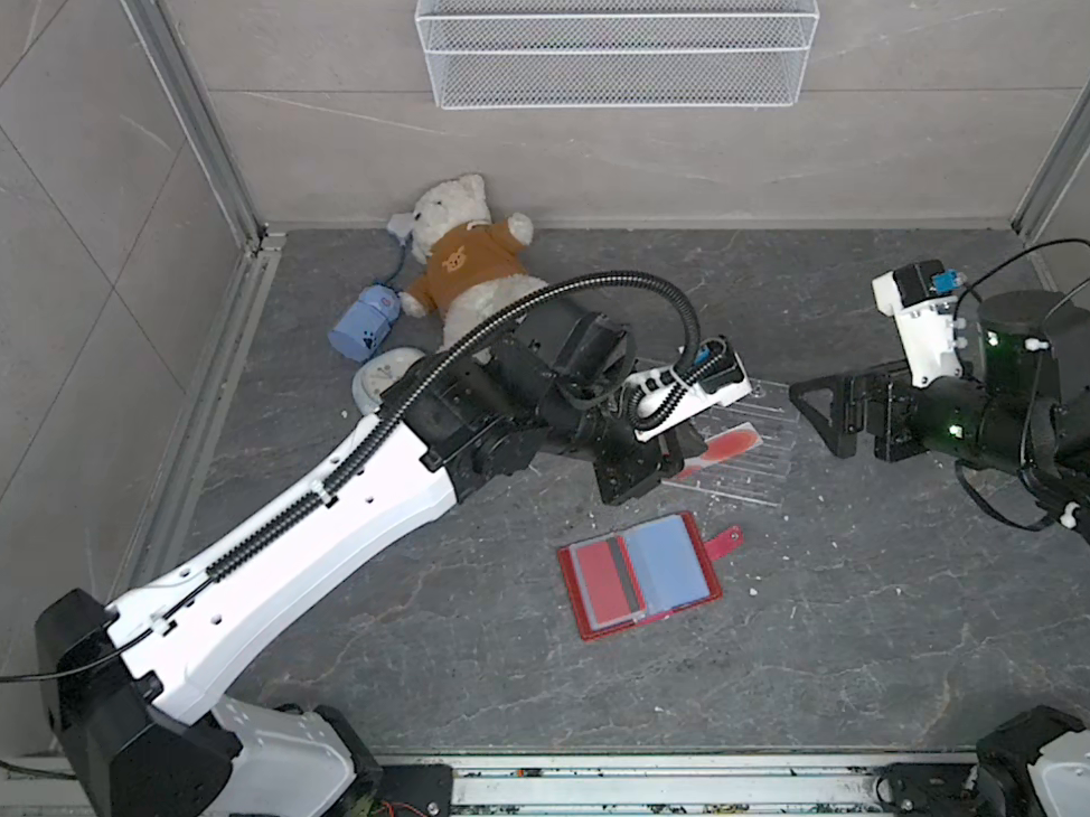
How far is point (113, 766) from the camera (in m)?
0.38
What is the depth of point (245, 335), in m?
1.13
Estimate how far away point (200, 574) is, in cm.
43.0
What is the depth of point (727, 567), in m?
0.90
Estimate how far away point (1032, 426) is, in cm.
51.1
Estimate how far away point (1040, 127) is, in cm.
113.6
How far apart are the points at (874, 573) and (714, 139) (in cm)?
62.2
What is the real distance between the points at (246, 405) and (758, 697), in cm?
69.6
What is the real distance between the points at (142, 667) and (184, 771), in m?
0.07
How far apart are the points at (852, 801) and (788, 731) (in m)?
0.08
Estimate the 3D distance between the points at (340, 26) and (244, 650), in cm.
81.2
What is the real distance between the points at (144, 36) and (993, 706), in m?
1.20
